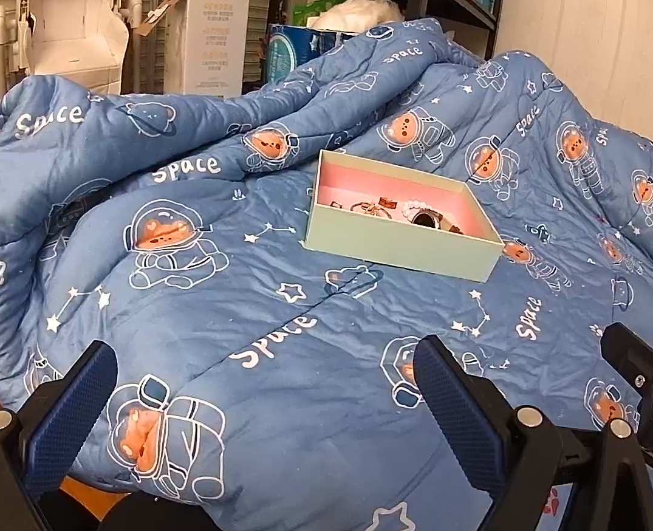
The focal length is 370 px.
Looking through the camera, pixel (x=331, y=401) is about 216 mm away.
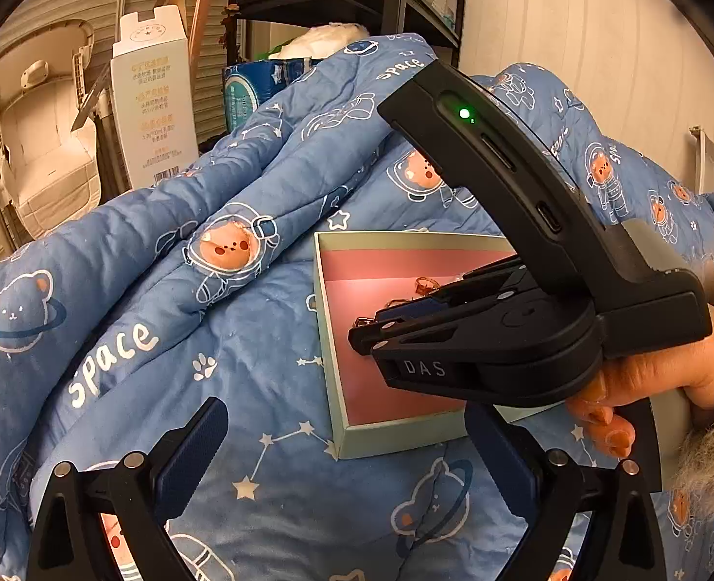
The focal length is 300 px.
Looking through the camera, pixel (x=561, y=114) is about 293 mm away.
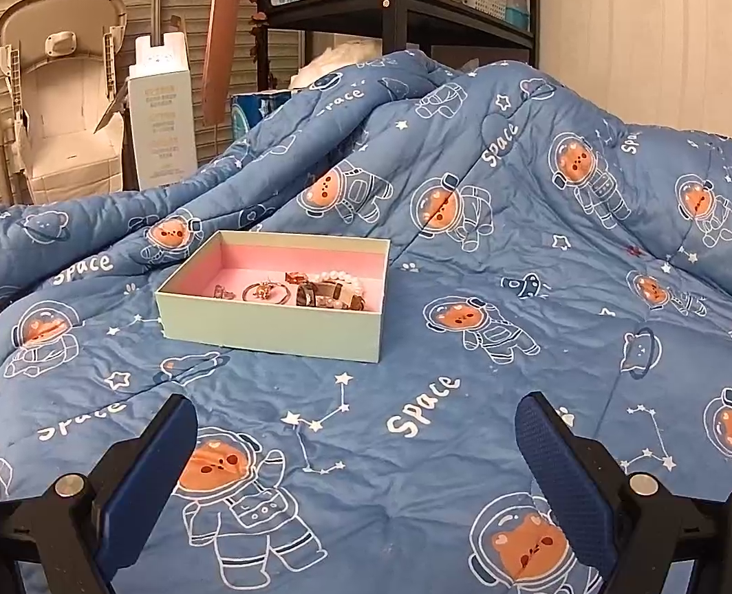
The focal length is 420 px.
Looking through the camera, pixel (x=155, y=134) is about 646 mm away.
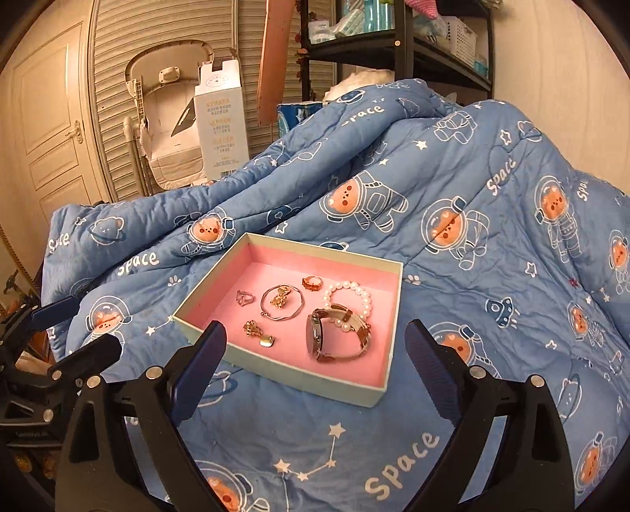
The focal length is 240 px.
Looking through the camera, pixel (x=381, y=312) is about 265 mm away.
